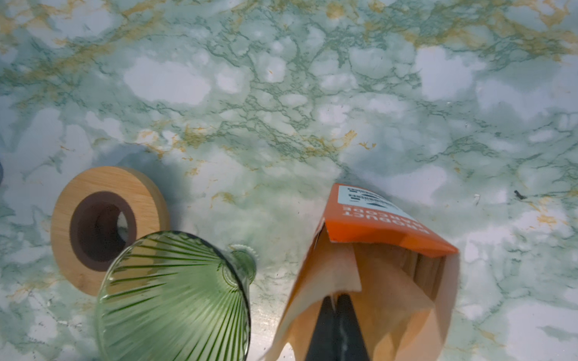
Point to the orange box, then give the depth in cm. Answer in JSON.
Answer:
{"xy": [378, 227], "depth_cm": 9.5}

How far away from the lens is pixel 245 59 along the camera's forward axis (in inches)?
9.08

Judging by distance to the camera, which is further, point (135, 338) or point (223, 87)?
point (223, 87)

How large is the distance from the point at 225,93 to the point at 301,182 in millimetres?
102

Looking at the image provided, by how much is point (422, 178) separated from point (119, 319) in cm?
22.4

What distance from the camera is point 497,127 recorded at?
17.4 centimetres

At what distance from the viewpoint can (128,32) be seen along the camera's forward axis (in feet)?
0.862

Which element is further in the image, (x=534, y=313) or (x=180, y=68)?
(x=180, y=68)

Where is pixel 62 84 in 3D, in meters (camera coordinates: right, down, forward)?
(-0.213, -0.088, 0.284)

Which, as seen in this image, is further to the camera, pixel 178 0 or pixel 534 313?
pixel 178 0

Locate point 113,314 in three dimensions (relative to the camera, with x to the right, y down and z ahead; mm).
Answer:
(-104, 76, 184)

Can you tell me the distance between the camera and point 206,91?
0.242m

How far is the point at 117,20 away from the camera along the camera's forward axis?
266 mm

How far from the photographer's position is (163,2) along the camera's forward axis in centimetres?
25.2

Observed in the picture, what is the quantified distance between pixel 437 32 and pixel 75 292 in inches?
15.40

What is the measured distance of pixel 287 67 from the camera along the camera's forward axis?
22.0 centimetres

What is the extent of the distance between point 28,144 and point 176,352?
0.810 feet

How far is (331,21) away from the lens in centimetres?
20.8
